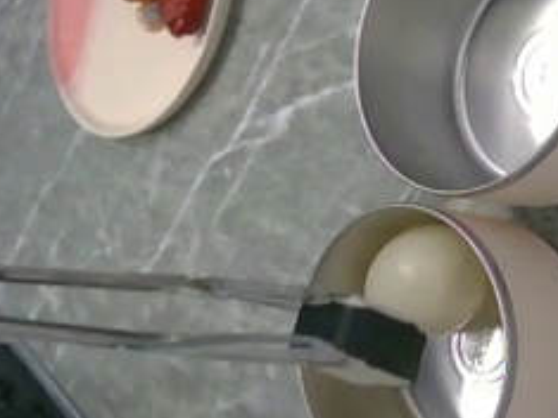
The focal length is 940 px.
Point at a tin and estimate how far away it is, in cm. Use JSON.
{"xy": [540, 385], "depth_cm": 35.0}
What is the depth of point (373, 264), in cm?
40.7
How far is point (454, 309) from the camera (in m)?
0.396
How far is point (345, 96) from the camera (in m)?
0.483
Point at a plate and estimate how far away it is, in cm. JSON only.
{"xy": [129, 58], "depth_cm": 60.6}
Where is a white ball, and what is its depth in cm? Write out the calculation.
Pixel: (421, 276)
Edges: (381, 250), (484, 304)
Apparent span = sqrt((484 - 381)**2 + (304 - 250)**2) = 116 px
Actual span ~ 5.0 cm
Distance from the camera = focal length * actual span / apparent span = 940 * 5.0 / 116 = 40.5 cm
